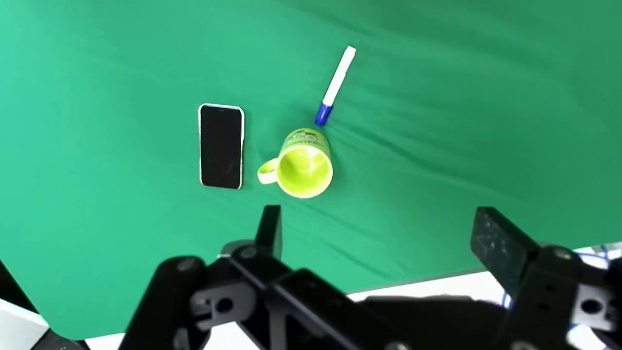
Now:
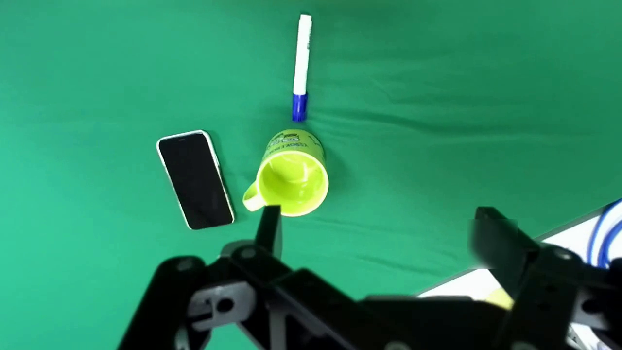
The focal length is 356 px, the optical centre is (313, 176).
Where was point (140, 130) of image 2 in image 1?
[190, 92]
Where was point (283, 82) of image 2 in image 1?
[316, 91]
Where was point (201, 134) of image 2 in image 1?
[238, 110]
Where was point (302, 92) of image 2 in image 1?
[329, 104]
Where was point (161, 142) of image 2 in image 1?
[203, 107]
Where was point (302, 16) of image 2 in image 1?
[348, 47]
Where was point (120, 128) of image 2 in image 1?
[174, 86]
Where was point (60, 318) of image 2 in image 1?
[60, 228]
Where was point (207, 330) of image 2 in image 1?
on the gripper
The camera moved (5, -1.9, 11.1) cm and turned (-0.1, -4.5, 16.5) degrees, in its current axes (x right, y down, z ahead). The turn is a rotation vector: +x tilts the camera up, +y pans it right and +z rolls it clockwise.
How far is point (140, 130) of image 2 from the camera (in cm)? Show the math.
In image 1: (190, 92)
Lens distortion: small
With the camera's turn undone = (190, 92) rotated by (0.1, 4.5, -16.5) degrees = (202, 127)
Shift in x = 202 − 140 = 62 px
Pixels from centre = 202 − 313 = -111 px
Depth = (focal length × move right − pixels from centre × move ahead) / shift = (356 × 5 − (-111) × 11.1) / 62 = (1780 − (-1232.1)) / 62 = 3012.1 / 62 = 48.6 cm
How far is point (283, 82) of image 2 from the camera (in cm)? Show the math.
In image 1: (316, 91)
Lens distortion: small
With the camera's turn undone = (316, 91) rotated by (0.1, 4.5, -16.5) degrees = (319, 89)
Shift in x = 319 − 283 = 36 px
Pixels from centre = 319 − 313 = 6 px
Depth = (focal length × move right − pixels from centre × move ahead) / shift = (356 × 5 − 6 × 11.1) / 36 = (1780 − 66.6) / 36 = 1713.4 / 36 = 47.6 cm
